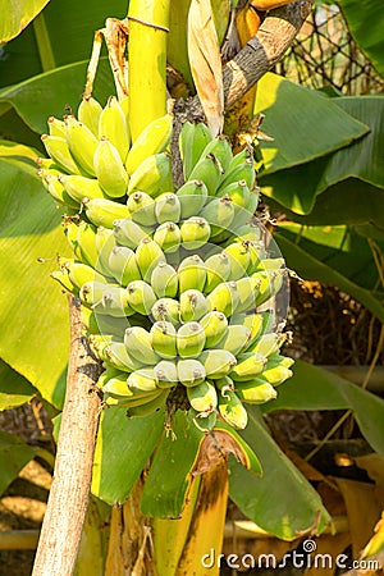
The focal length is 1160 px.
viewer distance to the banana bunch: 197 cm
depth of the spot at column 204, row 59: 218 cm
the unripe banana at column 114, row 127 camera distance: 204 cm
est. distance the unripe banana at column 114, row 127 to the banana bunch at column 167, row 264: 27 cm
the spot at column 155, row 63 z-depth: 203 cm
3D distance between the spot at column 204, row 59 and the spot at column 78, row 370: 63 cm
depth at the spot at column 85, row 164: 211 cm
